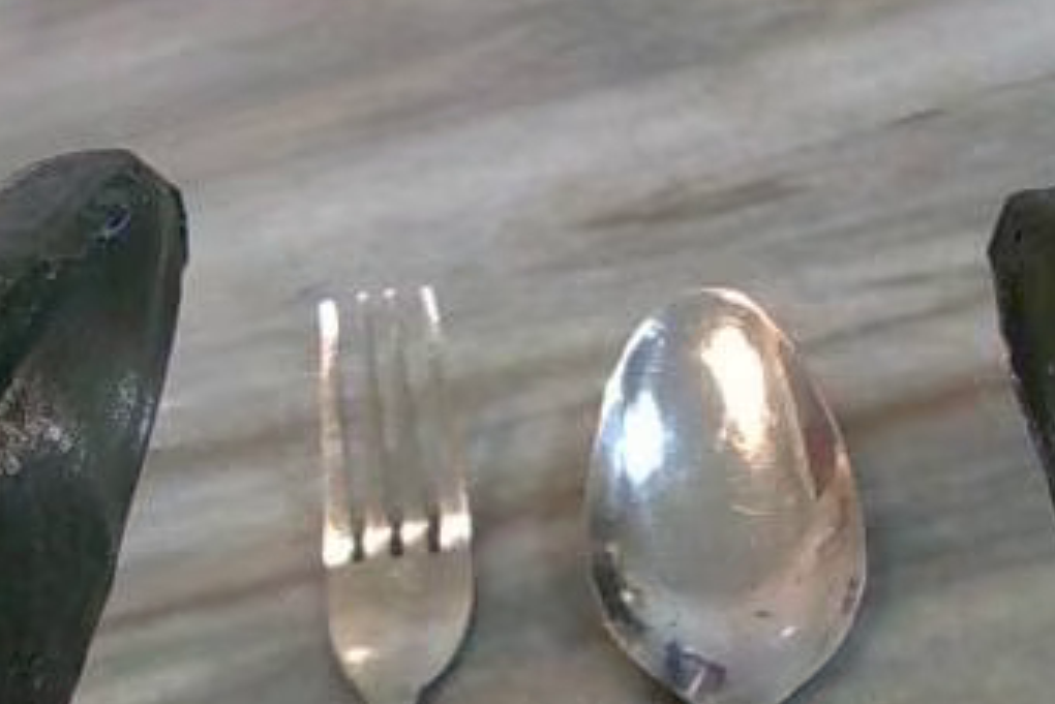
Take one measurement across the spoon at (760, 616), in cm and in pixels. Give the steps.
Real size ≈ 3.5 cm
Opposite edges: (603, 624), (857, 612)
Size in the image = √((857 − 603)² + (624 − 612)²) = 254 px
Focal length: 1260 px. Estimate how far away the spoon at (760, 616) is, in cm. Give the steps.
Depth = focal length × real size / size in the image = 1260 × 3.5 / 254 = 17.4 cm
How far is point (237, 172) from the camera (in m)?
0.320
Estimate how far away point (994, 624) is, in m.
0.173
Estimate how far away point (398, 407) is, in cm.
22.9
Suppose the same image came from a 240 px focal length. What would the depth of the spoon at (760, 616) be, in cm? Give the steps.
Depth = focal length × real size / size in the image = 240 × 3.5 / 254 = 3.3 cm
